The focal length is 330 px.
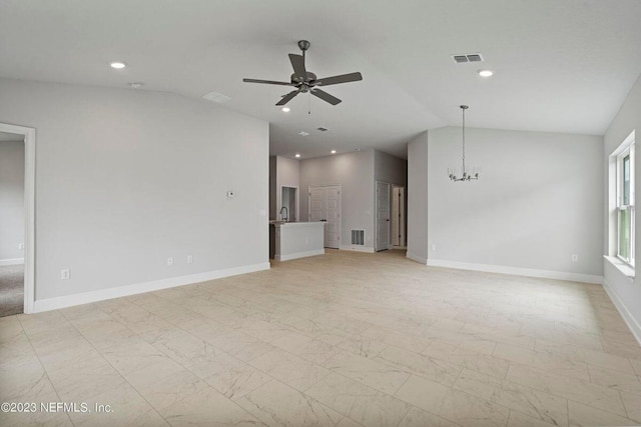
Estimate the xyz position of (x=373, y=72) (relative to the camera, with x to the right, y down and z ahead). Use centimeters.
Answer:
(69, -184, 426)

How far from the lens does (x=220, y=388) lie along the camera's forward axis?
2254mm

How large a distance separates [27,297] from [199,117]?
11.2ft

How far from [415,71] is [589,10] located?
6.11ft

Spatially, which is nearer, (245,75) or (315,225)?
(245,75)

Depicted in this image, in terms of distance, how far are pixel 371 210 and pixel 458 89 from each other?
5.46m

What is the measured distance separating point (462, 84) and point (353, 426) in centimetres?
410

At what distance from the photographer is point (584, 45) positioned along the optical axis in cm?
282

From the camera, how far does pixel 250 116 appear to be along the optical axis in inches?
250

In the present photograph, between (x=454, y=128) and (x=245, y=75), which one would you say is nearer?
(x=245, y=75)

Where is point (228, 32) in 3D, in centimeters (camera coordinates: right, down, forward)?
(-92, -181, 326)

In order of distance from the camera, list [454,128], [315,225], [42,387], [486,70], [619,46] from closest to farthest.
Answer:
[42,387]
[619,46]
[486,70]
[454,128]
[315,225]

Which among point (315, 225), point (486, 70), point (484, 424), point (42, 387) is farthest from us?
point (315, 225)

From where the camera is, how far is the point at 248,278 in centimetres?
581

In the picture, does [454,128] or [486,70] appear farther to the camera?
[454,128]

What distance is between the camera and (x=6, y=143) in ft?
23.4

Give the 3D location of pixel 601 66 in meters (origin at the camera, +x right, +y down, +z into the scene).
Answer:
(2.72, -1.43, 3.17)

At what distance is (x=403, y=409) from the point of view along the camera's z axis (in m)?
2.03

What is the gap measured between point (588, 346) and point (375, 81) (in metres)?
3.84

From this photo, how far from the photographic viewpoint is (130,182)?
473 centimetres

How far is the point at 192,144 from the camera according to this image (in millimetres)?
5461

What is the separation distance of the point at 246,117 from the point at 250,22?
329cm

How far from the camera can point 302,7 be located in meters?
2.84
